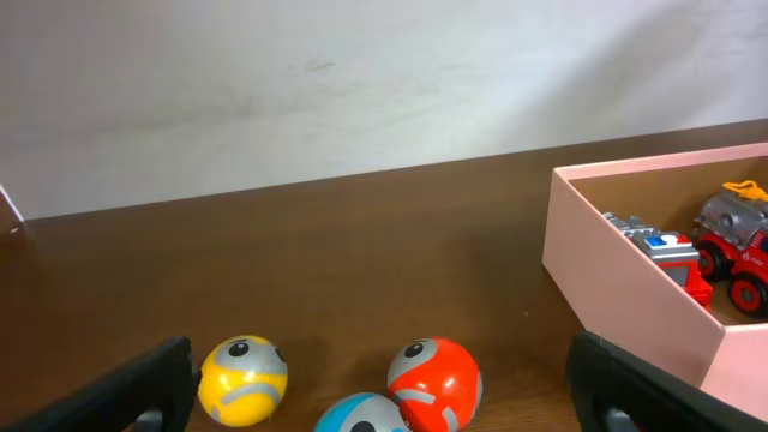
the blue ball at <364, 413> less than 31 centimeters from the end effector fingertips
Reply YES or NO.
YES
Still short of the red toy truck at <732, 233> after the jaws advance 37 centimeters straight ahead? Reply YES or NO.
NO
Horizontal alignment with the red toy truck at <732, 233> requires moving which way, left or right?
right
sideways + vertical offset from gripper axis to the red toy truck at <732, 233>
27.9 centimeters right / 7.6 centimeters down
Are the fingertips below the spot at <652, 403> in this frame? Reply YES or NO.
NO
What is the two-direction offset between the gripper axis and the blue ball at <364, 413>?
1.1 centimeters left / 11.0 centimeters down
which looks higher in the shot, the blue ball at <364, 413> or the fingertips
the fingertips
